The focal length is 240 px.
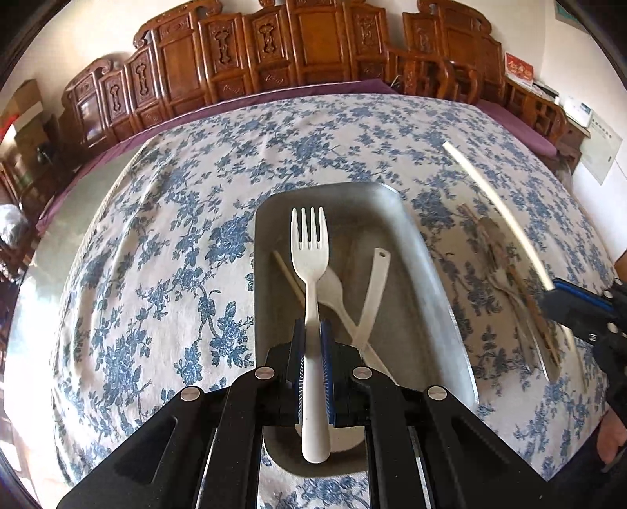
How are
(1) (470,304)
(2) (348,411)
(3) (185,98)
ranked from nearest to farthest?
1. (2) (348,411)
2. (1) (470,304)
3. (3) (185,98)

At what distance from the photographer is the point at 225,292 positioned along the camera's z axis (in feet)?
0.69

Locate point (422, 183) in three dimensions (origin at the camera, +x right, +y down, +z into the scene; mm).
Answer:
(142, -107, 277)

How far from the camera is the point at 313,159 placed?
0.31 metres

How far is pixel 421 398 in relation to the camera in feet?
0.22

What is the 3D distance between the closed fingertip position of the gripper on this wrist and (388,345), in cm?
7.6

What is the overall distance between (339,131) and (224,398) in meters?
0.41

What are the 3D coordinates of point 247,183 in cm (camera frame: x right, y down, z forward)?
(-8.7, -11.0, 29.9)

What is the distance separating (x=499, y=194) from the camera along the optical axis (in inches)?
10.38

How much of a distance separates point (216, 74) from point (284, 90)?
374mm

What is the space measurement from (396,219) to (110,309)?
0.33 meters

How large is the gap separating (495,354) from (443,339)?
0.256 feet

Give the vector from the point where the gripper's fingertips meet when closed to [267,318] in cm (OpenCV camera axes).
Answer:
(-3.1, 0.0, 2.9)

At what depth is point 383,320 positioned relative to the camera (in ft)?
0.60

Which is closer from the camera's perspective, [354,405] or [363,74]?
[354,405]

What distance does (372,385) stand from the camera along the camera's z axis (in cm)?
7.1

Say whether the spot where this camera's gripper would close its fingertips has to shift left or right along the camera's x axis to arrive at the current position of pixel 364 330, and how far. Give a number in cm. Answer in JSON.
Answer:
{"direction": "right", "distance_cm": 3.6}

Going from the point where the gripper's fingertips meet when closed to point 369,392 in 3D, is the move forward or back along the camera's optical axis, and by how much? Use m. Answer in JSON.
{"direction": "back", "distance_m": 0.061}

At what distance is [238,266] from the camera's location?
226mm

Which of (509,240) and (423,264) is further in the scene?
(509,240)

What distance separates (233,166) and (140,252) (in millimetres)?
184

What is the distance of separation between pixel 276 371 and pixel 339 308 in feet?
0.34

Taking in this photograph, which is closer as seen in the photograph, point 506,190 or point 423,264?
point 423,264

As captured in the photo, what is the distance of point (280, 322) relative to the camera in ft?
0.62

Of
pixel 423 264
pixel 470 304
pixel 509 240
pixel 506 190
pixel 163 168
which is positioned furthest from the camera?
pixel 163 168

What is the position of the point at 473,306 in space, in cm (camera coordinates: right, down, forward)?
(14.6, 3.7, 18.2)

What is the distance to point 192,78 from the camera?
817 mm
